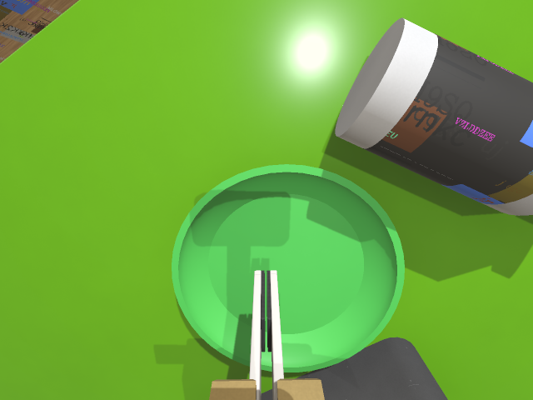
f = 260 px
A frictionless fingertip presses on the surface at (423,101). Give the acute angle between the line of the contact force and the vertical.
About 8 degrees
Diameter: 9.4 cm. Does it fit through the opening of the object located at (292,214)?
Yes
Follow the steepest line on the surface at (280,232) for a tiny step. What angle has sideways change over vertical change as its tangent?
About 90 degrees
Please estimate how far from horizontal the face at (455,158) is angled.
About 38 degrees
